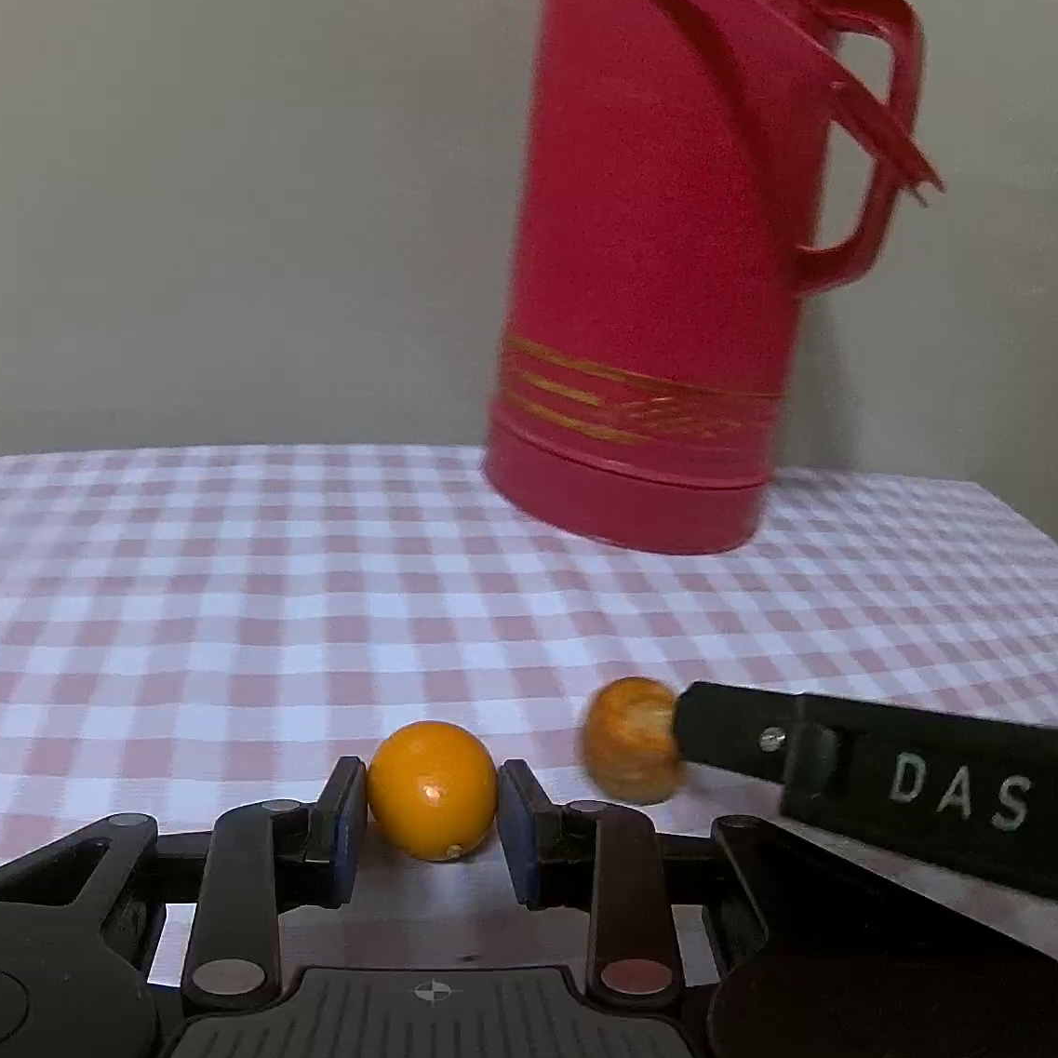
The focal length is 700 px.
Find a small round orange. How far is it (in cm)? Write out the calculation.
Pixel: (431, 788)
Endpoints: (432, 721), (432, 862)
Size in pixels = 862 - 721 = 141 px
True size ≈ 3.0 cm
Distance = focal length × true size / size in pixels = 700 × 3.0 / 141 = 14.9 cm
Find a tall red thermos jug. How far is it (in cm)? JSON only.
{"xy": [657, 291], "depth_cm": 24.7}
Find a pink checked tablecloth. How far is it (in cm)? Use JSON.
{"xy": [154, 599], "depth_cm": 24.1}
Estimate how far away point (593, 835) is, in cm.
10.4
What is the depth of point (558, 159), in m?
0.245
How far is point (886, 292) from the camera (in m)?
0.385
